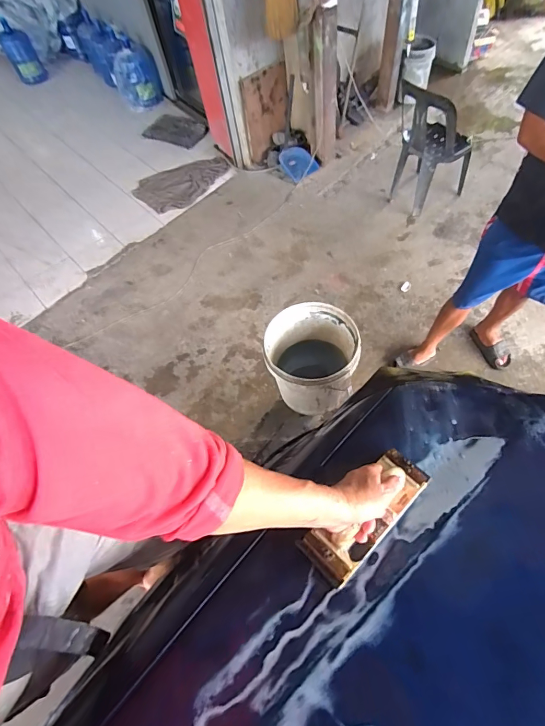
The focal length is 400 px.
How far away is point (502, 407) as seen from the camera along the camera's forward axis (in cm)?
75.7

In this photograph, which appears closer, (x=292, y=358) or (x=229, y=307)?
(x=292, y=358)

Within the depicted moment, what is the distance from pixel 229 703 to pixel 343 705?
136 mm

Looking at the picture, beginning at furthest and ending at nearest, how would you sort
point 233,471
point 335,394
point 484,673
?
1. point 335,394
2. point 484,673
3. point 233,471

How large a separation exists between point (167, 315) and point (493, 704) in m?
2.45

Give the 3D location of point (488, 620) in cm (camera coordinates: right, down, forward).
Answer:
(29.2, 34.6, 50.5)

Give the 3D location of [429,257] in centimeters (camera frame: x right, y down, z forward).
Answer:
(112.0, -73.2, 266.1)

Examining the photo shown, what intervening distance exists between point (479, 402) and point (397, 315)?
1.78 m

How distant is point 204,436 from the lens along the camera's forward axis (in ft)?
1.32

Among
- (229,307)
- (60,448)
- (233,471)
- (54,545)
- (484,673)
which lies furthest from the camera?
(229,307)

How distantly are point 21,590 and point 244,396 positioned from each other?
1793mm

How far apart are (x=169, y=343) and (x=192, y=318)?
0.24 m

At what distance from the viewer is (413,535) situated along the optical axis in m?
0.58

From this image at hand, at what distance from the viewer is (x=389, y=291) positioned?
8.377 ft

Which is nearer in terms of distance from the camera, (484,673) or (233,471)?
(233,471)

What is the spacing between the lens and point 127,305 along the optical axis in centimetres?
268.4

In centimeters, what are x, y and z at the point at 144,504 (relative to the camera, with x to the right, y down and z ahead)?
(-10.2, 11.8, 34.4)

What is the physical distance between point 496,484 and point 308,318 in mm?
927

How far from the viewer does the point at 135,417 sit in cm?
33.6

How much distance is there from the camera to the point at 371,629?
0.51m

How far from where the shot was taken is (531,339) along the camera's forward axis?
227.8 centimetres

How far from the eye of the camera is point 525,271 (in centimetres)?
151.5

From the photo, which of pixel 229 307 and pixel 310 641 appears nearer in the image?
pixel 310 641
